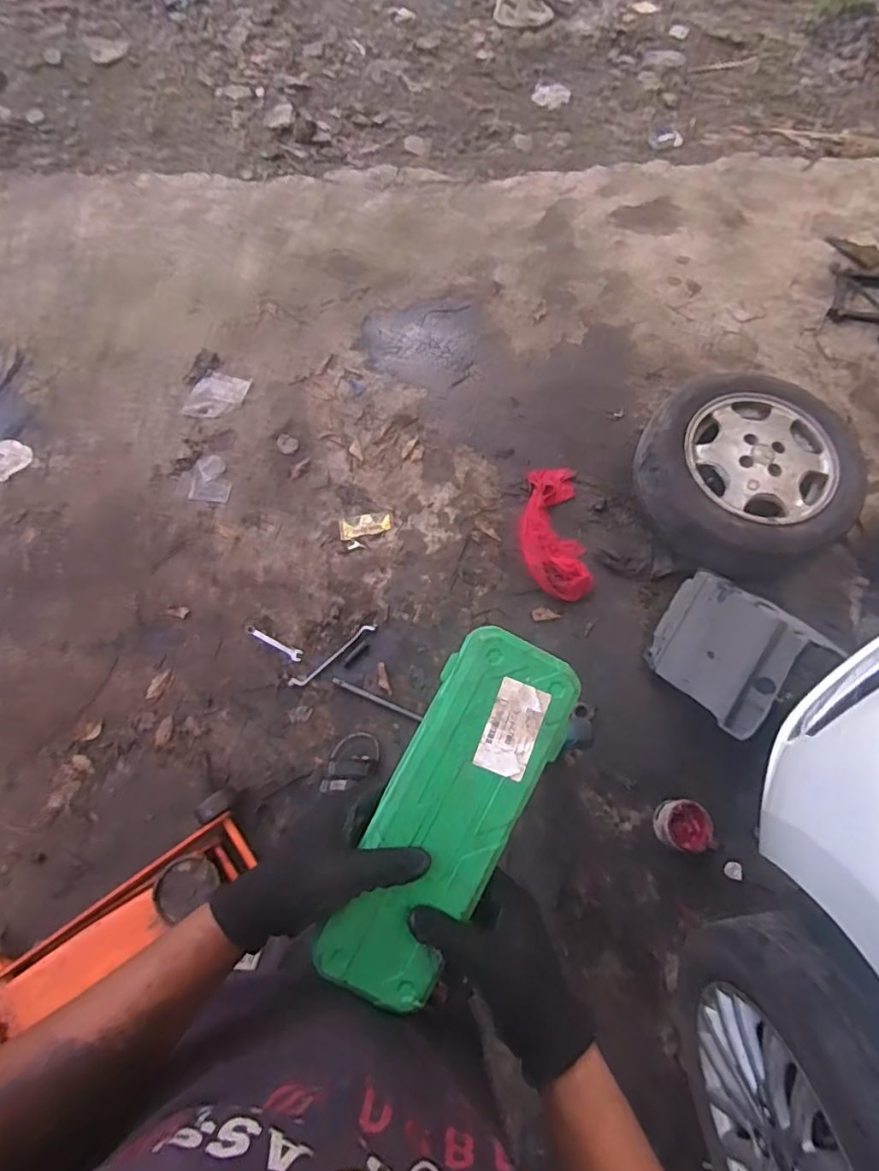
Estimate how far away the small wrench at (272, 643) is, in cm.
145.1
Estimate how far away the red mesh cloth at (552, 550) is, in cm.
155.9
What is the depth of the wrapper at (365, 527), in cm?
157.4
